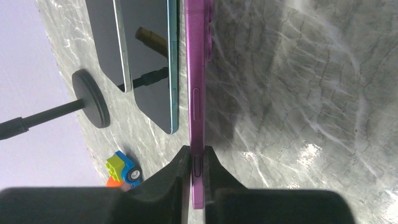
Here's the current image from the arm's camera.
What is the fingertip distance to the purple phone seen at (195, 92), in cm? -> Around 5.0 cm, I'd say.
